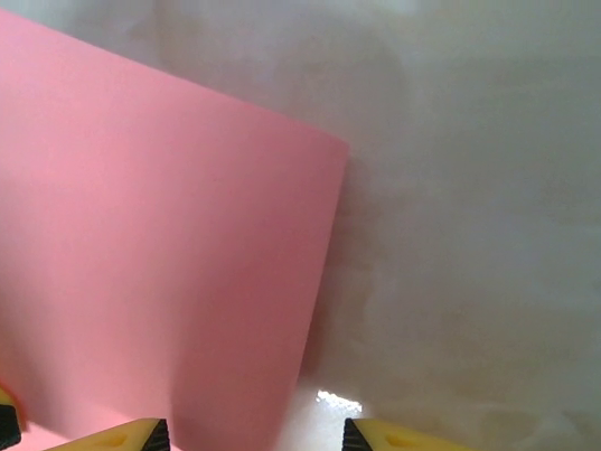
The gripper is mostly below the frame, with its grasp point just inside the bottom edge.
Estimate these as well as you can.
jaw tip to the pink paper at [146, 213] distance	0.055 m.
